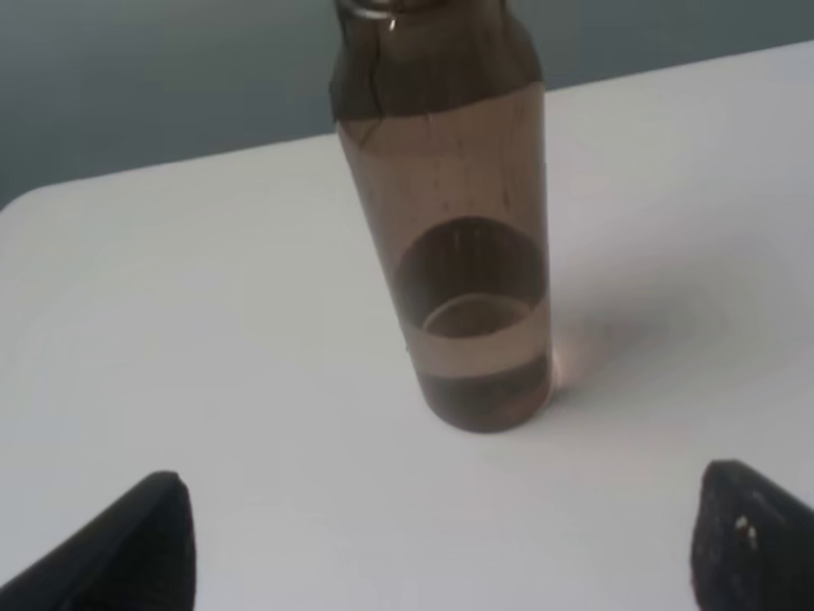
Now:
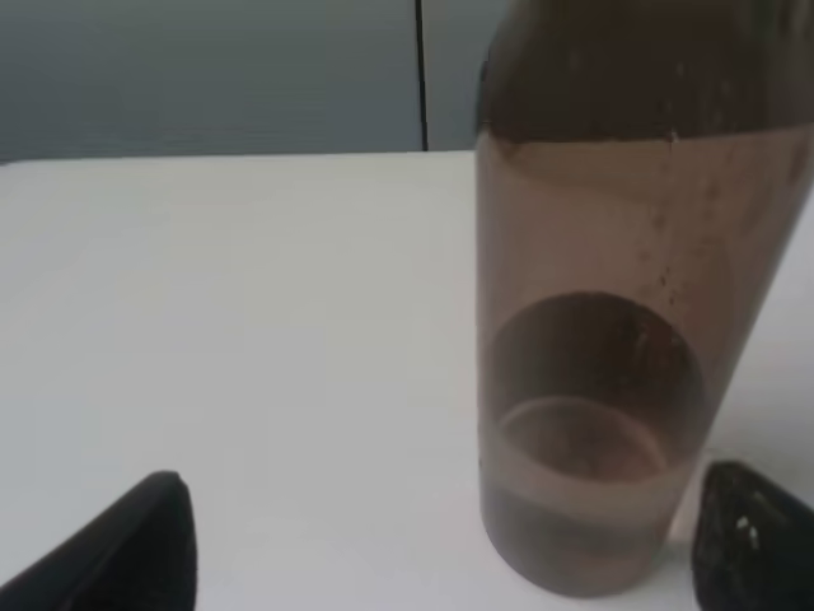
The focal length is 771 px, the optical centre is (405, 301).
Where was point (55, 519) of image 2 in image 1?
[131, 445]
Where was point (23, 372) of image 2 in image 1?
[89, 349]
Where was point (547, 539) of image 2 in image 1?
[471, 400]
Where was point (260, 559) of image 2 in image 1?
[280, 449]
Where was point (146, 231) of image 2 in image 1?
[163, 230]
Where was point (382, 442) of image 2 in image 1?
[359, 360]
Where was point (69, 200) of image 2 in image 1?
[99, 215]
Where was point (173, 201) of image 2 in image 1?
[180, 204]
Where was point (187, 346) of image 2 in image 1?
[208, 313]
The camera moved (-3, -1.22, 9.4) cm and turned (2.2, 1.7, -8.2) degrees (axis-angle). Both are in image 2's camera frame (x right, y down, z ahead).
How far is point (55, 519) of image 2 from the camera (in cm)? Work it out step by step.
In image 1: (131, 445)
Lens distortion: small
Corrected for the turn = (131, 445) rotated by (-2.2, -1.7, 8.2) degrees = (83, 434)
Shift in y = 434 - 519 = -85 px
Pixels from centre = 434 - 301 = 133 px
Depth = (focal length · move down - pixels from centre · move ahead) / shift = (771 · (-1.22) - 133 · 9.4) / (-85) = (-940.62 - 1250.2) / (-85) = -2190.82 / (-85) = 25.8 cm
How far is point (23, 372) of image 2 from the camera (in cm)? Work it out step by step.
In image 1: (89, 349)
Lens distortion: small
Corrected for the turn = (89, 349) rotated by (-2.2, -1.7, 8.2) degrees = (56, 332)
Shift in y = 332 - 372 = -40 px
Pixels from centre = 332 - 301 = 31 px
Depth = (focal length · move down - pixels from centre · move ahead) / shift = (771 · (-1.22) - 31 · 9.4) / (-40) = (-940.62 - 291.4) / (-40) = -1232.02 / (-40) = 30.8 cm
